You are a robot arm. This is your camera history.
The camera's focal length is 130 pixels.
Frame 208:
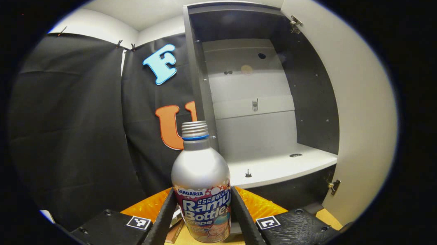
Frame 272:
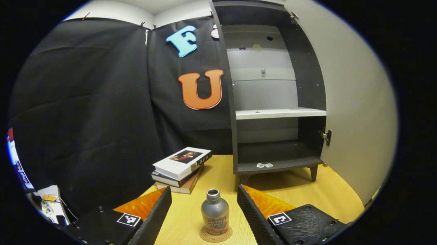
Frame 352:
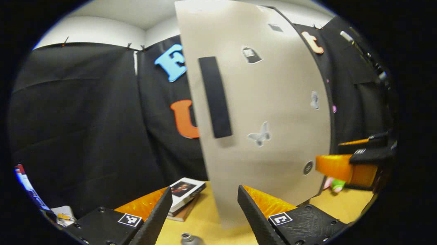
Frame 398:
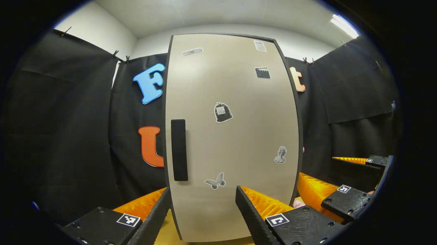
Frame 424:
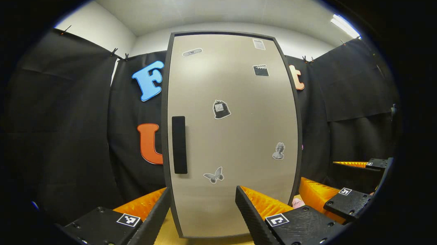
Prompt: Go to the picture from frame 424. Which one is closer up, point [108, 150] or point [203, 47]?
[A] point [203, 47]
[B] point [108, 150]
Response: A

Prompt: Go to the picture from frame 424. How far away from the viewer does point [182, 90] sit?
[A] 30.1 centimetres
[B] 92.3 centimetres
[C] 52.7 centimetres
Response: A

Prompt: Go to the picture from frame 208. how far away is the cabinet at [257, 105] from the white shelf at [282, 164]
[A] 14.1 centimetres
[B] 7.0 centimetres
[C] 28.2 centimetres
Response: C

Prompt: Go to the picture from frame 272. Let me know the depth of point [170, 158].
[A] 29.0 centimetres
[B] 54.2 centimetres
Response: B

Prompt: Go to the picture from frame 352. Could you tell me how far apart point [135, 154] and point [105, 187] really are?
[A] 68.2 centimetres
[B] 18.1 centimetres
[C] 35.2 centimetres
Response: C

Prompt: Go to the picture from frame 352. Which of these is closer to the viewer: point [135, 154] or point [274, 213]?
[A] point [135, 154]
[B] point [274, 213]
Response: B

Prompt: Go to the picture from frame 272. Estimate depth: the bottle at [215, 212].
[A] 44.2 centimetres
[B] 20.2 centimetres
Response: B

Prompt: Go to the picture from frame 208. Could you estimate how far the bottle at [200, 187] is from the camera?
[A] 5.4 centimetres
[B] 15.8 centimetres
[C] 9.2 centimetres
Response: C

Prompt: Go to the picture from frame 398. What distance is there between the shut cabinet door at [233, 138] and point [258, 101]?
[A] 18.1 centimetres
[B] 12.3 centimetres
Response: B

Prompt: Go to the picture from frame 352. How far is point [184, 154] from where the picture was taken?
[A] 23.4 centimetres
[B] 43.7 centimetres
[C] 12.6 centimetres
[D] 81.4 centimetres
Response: D

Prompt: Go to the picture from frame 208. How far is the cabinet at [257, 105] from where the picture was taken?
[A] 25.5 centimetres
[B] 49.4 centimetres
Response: B

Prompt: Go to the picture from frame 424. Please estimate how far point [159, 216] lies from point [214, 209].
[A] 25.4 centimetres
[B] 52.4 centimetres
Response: A

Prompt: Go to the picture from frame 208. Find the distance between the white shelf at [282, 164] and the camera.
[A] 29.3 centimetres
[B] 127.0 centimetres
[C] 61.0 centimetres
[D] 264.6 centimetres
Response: A

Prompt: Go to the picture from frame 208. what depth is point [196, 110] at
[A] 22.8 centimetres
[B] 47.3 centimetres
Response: A

